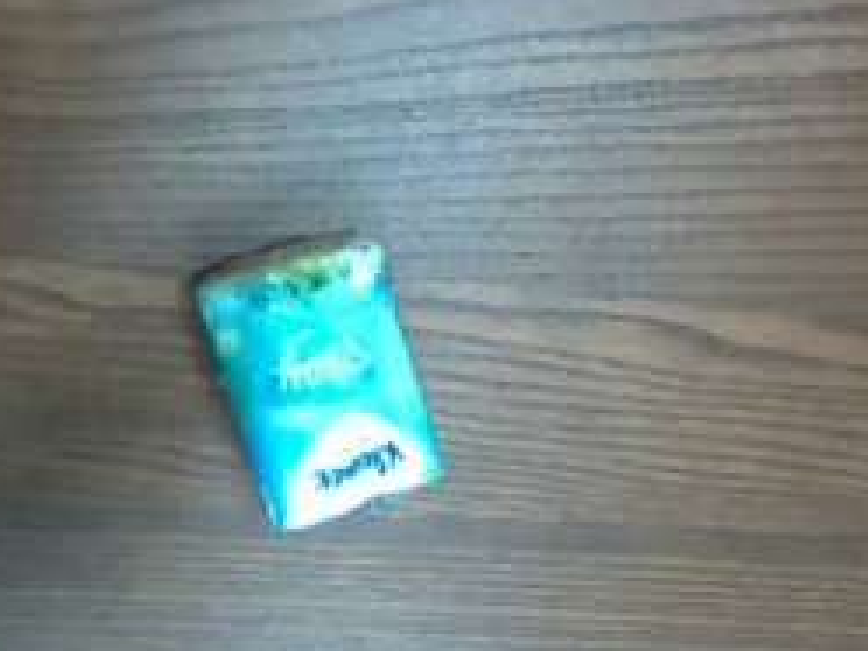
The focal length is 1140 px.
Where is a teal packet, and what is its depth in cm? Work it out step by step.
Position in the image: (295, 306)
Endpoints: (281, 247), (357, 505)
Span in the image = sqrt((357 - 281)^2 + (505 - 247)^2) = 269 px
True span: about 7.6 cm
Depth = focal length * true span / span in the image = 1140 * 7.6 / 269 = 32.2 cm
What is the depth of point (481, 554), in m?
0.36
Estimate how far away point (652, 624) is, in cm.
37.1
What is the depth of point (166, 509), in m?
0.34
